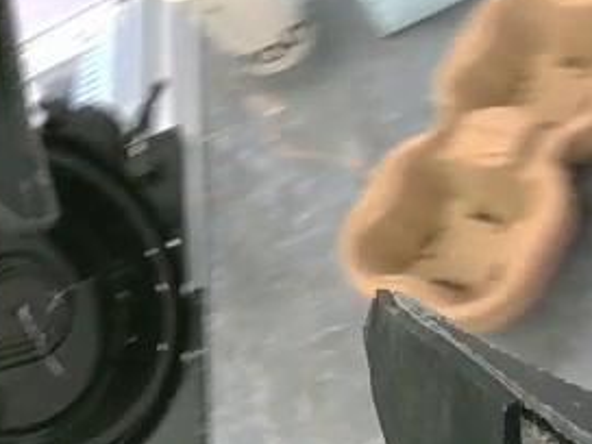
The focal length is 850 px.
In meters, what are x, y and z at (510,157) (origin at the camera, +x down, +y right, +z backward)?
(-0.033, 0.108, -0.462)

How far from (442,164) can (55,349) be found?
0.329 metres

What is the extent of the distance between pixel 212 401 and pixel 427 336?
17.04 inches

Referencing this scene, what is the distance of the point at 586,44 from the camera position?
1.683 feet

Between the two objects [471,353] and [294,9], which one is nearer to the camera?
[471,353]

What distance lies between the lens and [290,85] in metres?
0.650

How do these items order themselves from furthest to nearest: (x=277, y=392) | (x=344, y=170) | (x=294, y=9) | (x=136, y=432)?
(x=294, y=9)
(x=344, y=170)
(x=277, y=392)
(x=136, y=432)

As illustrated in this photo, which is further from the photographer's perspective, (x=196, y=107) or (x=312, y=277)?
(x=196, y=107)

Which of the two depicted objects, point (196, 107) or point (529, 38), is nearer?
point (529, 38)

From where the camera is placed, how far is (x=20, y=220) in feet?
0.620

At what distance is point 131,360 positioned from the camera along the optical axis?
0.201 meters

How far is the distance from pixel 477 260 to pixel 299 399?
5.15 inches

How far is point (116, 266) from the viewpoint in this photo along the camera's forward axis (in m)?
0.206

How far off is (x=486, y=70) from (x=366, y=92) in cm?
11.2

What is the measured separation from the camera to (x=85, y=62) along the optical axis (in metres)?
0.787

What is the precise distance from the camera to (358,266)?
474 millimetres

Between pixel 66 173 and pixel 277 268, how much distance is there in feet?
1.215

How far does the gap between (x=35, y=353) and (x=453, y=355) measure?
0.111m

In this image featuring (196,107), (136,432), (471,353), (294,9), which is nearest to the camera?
(471,353)

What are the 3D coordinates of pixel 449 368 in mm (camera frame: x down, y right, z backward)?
(19, 20, -118)

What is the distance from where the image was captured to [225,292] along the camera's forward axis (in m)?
0.580

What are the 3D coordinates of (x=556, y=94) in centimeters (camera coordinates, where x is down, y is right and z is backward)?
(-7.4, 14.7, -52.3)

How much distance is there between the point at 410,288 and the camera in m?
0.456
